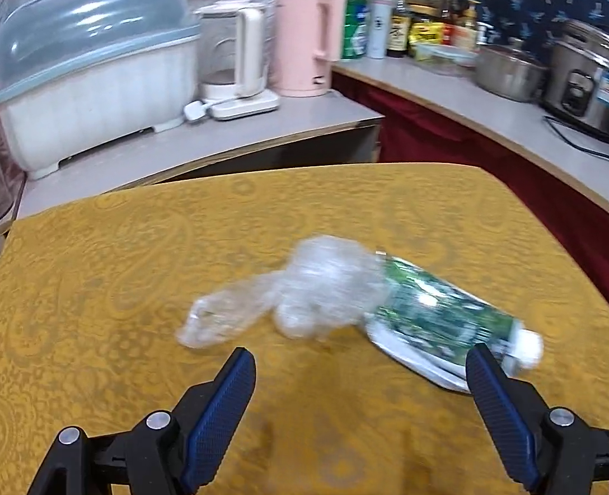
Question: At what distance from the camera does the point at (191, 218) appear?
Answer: Roughly 34.1 cm from the viewpoint.

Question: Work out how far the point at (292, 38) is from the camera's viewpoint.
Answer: That's 63.6 cm.

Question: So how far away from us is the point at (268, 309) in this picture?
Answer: It's roughly 24.5 cm from the lens.

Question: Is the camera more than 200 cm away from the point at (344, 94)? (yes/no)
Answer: No

